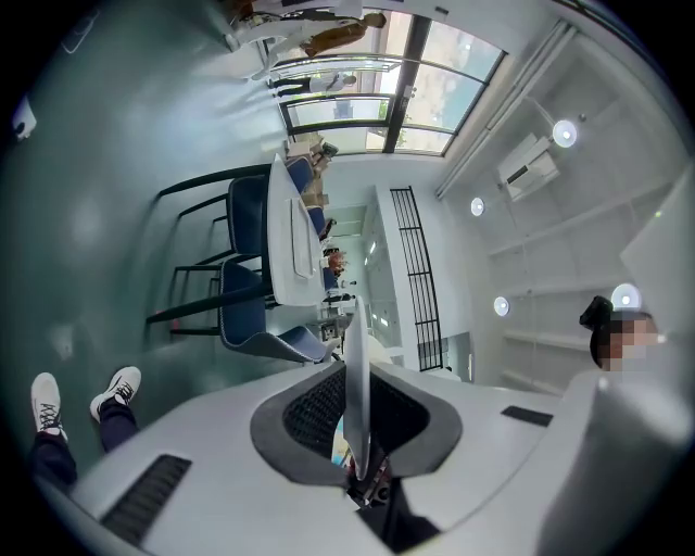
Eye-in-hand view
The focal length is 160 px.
Q1. In the actual world, pixel <428, 150> is how far from pixel <266, 365>, in centimetres? Use a full sentence.
A1. Between pixel <428, 150> and pixel <266, 365>, the distance is 604 cm.

Q2. Find the depth of pixel <428, 150>. Report lengths in centimetres. Use a full sentence.
A2. Pixel <428, 150> is at a depth of 374 cm.

Q3. So how far away from us is pixel <266, 365> in this picture, in centimetres? Use a full sentence.
A3. The estimated depth of pixel <266, 365> from the camera is 155 cm.

Q4. the depth at pixel <436, 142>, in centimetres? Use a full sentence.
A4. From the viewpoint of this photo, pixel <436, 142> is 343 cm away.

Q5. Which lies at the greater depth: pixel <424, 194> or pixel <229, 288>? Use a full sentence.
A5. Comparing pixel <424, 194> with pixel <229, 288>, the object at greater depth is pixel <424, 194>.

Q6. From the camera, how far is pixel <416, 313>, in centimetres? Use a full sentence.
A6. Seen from the camera, pixel <416, 313> lies at a depth of 453 cm.

Q7. What's the range from the camera to pixel <436, 265>, in centimetres? Use a full sentence.
A7. The camera sees pixel <436, 265> at a depth of 464 cm.

